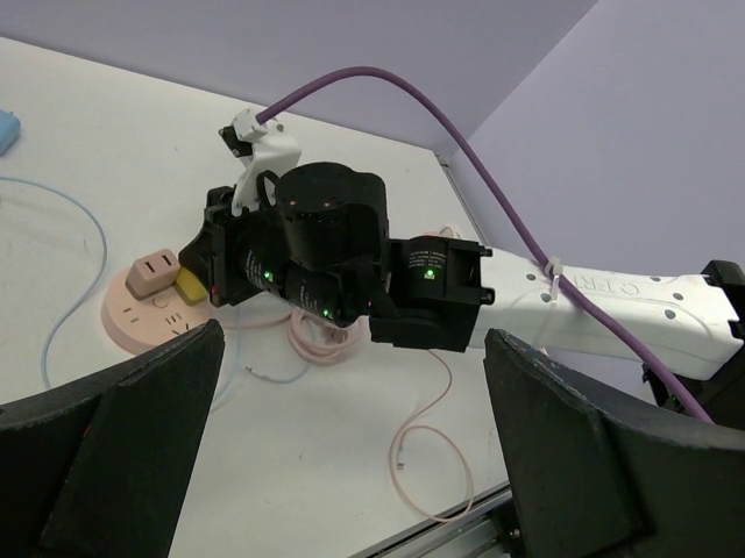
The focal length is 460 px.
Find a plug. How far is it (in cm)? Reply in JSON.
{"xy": [154, 272], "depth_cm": 43.6}
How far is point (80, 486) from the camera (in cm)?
7.8
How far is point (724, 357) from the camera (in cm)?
30.7
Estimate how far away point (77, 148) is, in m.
0.55
